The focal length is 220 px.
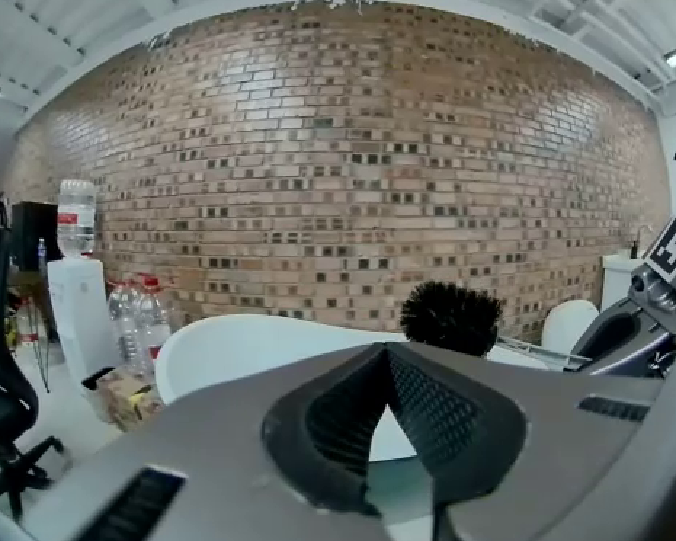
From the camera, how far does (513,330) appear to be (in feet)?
3.347

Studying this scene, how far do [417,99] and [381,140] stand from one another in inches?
12.35

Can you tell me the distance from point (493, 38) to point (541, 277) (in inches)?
63.00

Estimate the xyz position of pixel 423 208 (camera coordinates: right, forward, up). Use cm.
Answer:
(39.9, 94.4, 28.5)

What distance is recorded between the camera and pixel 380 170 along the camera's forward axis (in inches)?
36.60

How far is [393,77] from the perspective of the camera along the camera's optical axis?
0.833 metres

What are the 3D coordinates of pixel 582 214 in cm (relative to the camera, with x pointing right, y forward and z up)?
(154.5, 85.2, 28.6)

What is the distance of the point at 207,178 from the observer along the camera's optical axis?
3.303 ft

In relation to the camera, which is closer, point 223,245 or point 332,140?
point 332,140

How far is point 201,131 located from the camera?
968 mm

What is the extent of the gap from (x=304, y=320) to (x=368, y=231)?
1.720ft

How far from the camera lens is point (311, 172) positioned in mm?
958

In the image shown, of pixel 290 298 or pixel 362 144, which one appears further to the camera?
pixel 290 298

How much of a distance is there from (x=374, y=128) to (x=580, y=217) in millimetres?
1431

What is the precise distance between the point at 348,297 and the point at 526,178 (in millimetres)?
1173

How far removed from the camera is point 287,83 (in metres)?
0.887

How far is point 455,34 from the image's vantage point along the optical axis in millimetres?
724

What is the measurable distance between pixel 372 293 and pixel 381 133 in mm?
772

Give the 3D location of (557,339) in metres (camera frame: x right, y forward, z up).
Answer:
(1.067, 0.781, -0.413)

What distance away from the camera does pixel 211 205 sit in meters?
1.028
